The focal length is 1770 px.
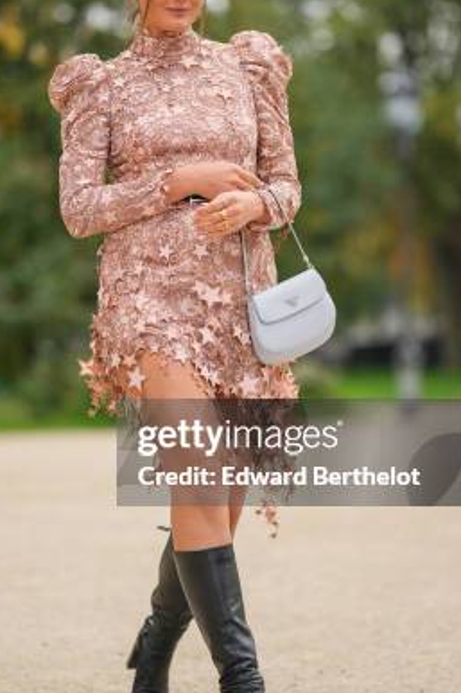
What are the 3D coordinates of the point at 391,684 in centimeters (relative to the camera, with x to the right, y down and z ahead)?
(47, 99, 527)

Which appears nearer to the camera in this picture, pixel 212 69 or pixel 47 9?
pixel 212 69

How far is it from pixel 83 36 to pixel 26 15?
2.42ft

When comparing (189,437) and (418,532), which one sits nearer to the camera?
(189,437)

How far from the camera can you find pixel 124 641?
240 inches

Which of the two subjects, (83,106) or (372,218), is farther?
(372,218)

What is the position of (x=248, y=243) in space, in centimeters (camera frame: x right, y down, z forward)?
(4, -25, 438)

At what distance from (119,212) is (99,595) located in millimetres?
3144

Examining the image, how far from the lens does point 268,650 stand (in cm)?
590

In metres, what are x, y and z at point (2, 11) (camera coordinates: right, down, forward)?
(-2.76, -4.06, 21.33)

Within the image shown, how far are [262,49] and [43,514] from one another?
6.09m

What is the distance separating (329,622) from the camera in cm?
648

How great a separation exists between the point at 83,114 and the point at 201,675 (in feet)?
6.45

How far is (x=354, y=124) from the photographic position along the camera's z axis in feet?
140

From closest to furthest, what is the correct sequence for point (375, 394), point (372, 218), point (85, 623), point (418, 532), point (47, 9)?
point (85, 623) → point (418, 532) → point (47, 9) → point (375, 394) → point (372, 218)

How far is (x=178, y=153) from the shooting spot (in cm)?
435

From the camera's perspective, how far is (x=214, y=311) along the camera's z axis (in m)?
4.31

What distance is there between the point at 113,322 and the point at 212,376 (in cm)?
29

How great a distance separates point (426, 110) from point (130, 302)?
3440 cm

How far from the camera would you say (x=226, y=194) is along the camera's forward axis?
421 centimetres

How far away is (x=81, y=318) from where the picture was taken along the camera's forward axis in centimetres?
2035

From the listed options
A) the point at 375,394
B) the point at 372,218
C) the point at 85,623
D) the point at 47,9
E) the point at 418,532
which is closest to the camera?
the point at 85,623

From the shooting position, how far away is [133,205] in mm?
4263
